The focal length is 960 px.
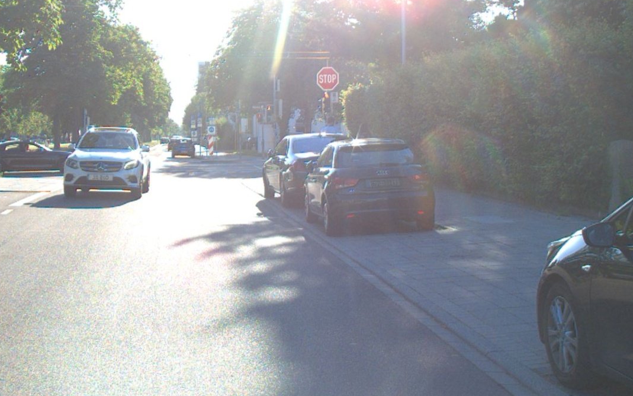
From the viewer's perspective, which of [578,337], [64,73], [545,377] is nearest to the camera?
[578,337]

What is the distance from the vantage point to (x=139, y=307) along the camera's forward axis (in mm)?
8602

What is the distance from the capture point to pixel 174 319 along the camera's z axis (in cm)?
818

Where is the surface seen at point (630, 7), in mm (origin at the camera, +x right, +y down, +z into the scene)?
(5218, -3029, 16262)

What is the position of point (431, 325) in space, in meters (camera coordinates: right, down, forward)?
(0.93, 0.98, 7.97)

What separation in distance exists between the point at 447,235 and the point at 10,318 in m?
7.52

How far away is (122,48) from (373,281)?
2605 inches

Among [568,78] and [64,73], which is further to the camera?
[64,73]

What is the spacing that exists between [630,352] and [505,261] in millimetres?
5885

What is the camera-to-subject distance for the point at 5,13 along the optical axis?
27927 millimetres

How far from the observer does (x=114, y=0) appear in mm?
74907

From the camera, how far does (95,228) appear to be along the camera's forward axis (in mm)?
15849

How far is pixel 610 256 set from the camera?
5.63m

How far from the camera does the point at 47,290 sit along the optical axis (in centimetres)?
937

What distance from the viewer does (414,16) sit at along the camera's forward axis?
3113cm

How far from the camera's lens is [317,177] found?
16065mm

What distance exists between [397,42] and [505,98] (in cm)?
1425

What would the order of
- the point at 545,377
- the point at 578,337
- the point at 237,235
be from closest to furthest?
the point at 578,337, the point at 545,377, the point at 237,235

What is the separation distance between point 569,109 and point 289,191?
688cm

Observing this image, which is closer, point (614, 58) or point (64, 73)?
point (614, 58)

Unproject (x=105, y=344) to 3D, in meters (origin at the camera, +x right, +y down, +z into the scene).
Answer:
(-1.58, 1.04, 7.11)

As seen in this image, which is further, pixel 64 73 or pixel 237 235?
pixel 64 73

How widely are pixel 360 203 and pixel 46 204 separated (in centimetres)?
908
